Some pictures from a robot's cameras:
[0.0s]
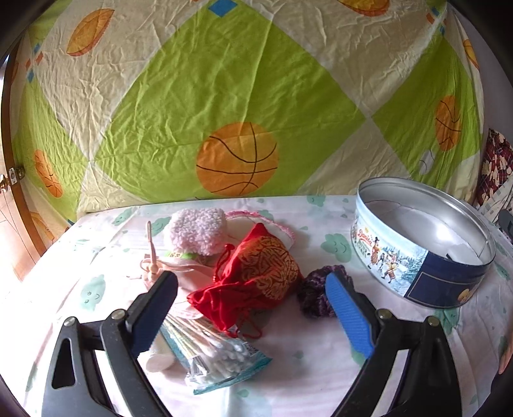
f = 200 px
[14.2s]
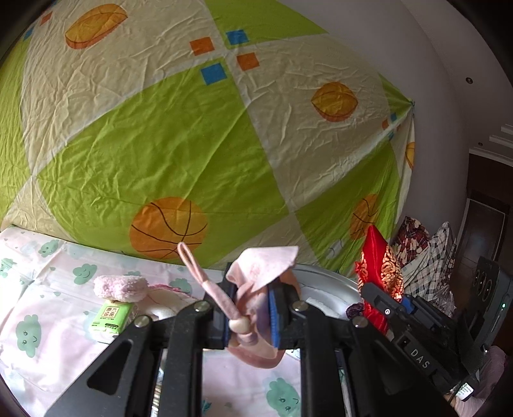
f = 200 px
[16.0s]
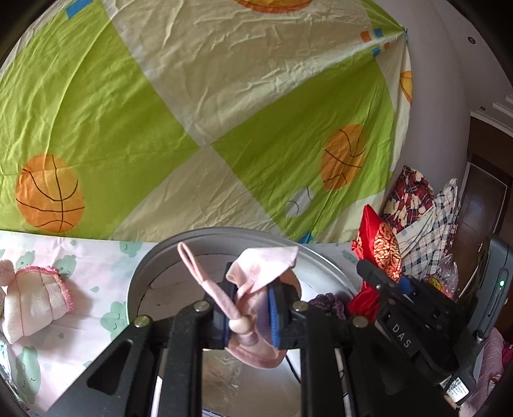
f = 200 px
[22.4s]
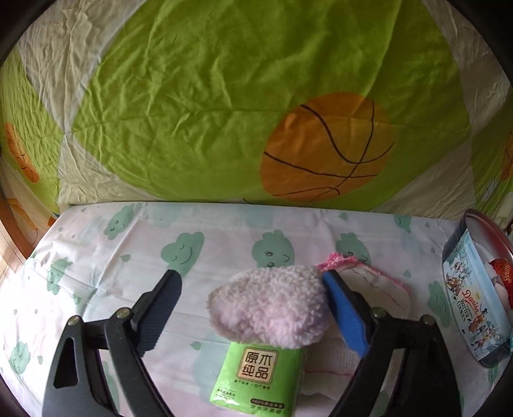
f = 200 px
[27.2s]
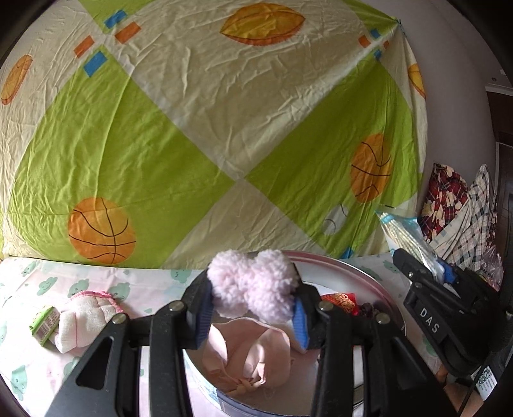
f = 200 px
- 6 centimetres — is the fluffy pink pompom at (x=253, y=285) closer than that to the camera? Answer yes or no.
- no
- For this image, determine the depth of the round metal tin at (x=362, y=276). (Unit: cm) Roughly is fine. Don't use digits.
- twenty-six centimetres
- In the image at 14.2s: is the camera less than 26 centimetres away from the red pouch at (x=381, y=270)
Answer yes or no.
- yes
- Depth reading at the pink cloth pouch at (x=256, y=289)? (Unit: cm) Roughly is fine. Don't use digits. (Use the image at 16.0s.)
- nine centimetres
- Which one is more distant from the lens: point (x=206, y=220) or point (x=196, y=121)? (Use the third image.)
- point (x=206, y=220)
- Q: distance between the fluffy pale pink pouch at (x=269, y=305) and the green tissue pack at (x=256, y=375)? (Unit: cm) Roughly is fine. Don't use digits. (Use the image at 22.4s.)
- five centimetres
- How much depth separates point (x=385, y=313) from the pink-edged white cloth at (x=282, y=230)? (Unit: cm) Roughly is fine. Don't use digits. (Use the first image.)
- twenty centimetres
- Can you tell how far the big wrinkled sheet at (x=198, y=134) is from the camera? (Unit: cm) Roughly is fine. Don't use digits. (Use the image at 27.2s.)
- twenty-six centimetres
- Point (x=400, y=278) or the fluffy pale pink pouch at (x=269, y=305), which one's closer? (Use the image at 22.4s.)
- the fluffy pale pink pouch at (x=269, y=305)
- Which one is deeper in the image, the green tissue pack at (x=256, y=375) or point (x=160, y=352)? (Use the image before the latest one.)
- point (x=160, y=352)
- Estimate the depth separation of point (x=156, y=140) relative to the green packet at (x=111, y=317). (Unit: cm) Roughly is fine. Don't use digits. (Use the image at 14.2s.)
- eleven centimetres
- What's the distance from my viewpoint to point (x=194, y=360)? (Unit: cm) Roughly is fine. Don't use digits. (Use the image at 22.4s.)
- eleven centimetres
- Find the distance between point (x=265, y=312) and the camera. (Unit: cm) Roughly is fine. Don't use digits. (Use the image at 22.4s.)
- eight centimetres
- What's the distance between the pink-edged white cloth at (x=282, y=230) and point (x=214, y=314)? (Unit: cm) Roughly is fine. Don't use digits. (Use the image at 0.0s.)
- sixteen centimetres
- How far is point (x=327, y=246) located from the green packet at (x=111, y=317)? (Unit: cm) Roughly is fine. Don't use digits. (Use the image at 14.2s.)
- fifty-four centimetres
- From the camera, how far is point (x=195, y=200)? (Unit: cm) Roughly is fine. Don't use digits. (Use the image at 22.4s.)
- twenty-five centimetres
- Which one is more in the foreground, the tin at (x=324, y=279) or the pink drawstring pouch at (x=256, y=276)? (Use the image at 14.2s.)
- the pink drawstring pouch
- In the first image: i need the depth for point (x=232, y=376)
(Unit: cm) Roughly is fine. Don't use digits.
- ten centimetres
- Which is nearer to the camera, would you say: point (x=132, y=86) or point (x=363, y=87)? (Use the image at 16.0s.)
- point (x=132, y=86)
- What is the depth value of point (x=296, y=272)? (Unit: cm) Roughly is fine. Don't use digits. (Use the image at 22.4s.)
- ten centimetres
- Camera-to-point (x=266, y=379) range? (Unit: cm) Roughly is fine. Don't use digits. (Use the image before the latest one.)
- eight centimetres
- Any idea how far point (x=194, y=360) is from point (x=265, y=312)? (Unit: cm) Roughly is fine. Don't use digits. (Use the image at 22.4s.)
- eight centimetres
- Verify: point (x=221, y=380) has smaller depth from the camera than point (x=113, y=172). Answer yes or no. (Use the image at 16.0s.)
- yes
